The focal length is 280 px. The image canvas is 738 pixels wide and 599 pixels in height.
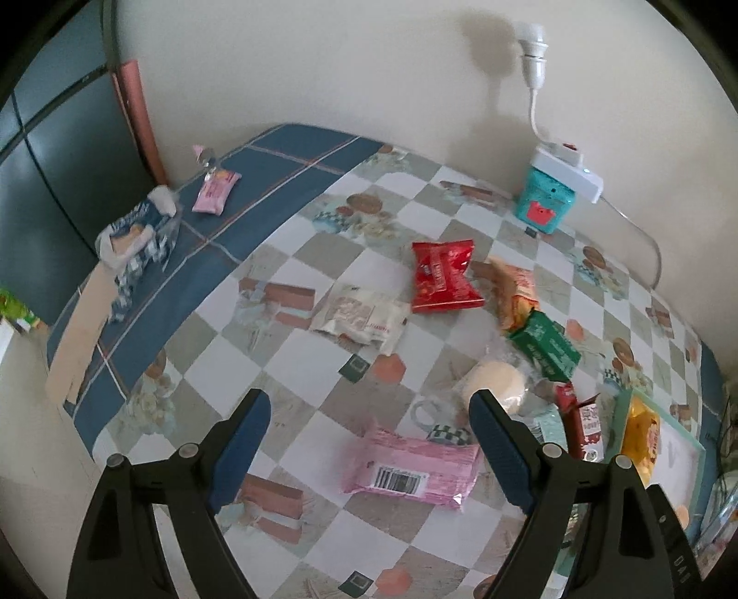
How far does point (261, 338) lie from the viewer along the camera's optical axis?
271 mm

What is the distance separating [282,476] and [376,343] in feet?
0.482

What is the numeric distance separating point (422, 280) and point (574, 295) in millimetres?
235

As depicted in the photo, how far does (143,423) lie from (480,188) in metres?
0.580

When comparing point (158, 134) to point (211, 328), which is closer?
point (211, 328)

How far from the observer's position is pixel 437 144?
1.427 feet

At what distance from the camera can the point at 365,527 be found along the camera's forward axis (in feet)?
0.616

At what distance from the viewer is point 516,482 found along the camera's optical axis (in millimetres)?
66

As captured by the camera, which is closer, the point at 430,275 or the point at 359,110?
the point at 430,275

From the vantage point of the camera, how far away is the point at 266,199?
0.382 meters

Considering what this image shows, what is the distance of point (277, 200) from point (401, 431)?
351mm

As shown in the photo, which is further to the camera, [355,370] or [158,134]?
[158,134]

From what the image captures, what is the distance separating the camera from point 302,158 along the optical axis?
446mm

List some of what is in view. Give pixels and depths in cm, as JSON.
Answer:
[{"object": "pink pack", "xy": [410, 470], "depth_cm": 18.3}]

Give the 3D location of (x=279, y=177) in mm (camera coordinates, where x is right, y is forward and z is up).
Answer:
(-146, 414, 232)

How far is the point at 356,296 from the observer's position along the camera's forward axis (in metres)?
0.280

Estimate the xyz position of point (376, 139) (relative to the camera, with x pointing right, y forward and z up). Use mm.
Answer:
(17, 487, 355)

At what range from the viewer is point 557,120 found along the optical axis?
0.274 meters
